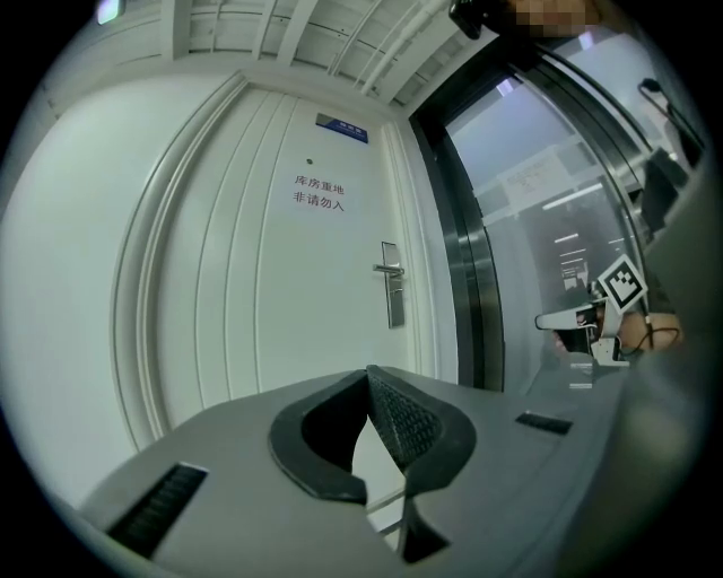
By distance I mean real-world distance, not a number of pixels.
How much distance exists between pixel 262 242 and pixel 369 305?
392 mm

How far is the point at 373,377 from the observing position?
0.309 ft

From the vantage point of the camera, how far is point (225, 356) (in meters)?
0.338

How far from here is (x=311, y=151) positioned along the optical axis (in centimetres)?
57.6

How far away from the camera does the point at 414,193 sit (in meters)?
0.761

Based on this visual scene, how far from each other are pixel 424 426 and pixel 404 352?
0.598m

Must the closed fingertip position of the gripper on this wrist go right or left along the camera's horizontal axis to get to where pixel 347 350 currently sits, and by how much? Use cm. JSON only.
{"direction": "left", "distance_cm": 6.2}

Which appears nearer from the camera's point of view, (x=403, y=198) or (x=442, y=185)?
(x=403, y=198)

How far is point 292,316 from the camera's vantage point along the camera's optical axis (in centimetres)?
44.5

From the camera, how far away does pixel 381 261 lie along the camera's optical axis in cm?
64.0

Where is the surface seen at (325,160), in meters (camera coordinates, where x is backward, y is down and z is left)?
(-0.604, -0.530, 0.163)

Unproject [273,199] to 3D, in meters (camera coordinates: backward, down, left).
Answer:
(-0.473, -0.285, 0.292)

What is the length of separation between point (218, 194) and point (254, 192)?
0.114m

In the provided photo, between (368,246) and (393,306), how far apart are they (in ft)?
0.792

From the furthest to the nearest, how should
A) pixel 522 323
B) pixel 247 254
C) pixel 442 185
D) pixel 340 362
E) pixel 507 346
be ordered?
pixel 442 185 → pixel 507 346 → pixel 522 323 → pixel 340 362 → pixel 247 254

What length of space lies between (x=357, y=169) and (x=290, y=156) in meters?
0.295

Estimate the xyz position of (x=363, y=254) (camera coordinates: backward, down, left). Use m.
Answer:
(-0.605, -0.120, 0.006)

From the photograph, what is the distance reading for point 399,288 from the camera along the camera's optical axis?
2.125 feet

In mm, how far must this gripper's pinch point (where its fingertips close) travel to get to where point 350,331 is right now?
425

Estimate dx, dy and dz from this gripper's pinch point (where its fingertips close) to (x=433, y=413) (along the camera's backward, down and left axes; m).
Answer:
(0.053, -0.002, -0.020)

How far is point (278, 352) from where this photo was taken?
40.7cm

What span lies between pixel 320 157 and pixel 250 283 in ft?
1.893

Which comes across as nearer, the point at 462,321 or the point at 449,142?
the point at 462,321

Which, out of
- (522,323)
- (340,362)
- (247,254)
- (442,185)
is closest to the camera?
(247,254)

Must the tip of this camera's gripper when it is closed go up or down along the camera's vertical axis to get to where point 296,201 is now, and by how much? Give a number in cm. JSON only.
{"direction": "up", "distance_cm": 34.2}

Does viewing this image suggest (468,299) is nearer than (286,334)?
No

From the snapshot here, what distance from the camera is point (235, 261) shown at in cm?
39.2
